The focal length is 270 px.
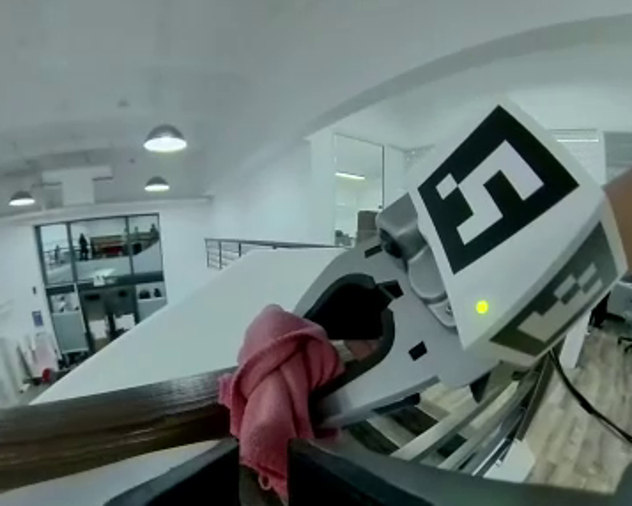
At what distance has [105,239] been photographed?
6.060 metres

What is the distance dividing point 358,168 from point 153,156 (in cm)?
480.9

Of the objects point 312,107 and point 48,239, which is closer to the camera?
point 312,107

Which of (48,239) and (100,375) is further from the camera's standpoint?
(48,239)

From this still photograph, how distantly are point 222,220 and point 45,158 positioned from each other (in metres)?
4.480

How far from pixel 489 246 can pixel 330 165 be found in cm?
344.7

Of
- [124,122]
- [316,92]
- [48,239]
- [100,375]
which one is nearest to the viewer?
[100,375]

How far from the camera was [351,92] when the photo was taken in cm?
215.3

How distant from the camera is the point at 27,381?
408.2 cm

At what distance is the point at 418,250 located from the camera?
0.139 metres

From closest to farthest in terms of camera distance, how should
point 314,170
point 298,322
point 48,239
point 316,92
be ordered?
point 298,322 → point 316,92 → point 314,170 → point 48,239

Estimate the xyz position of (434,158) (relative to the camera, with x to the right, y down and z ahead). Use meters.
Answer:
(0.056, -0.045, 0.124)

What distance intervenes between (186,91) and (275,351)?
4972mm

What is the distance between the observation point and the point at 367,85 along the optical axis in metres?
2.009

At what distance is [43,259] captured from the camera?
16.617 ft

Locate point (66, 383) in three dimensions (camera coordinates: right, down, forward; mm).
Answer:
(-1594, 782, 1122)

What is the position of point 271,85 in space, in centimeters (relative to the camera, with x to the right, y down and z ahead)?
(-48.3, -212.2, 318.2)

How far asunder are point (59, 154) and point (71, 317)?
4397 millimetres

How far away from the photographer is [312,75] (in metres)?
2.524

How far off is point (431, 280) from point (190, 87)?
4.899 meters

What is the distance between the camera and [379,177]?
403.0 centimetres

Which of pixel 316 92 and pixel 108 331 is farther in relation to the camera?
pixel 108 331

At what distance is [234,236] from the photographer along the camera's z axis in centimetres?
567.4
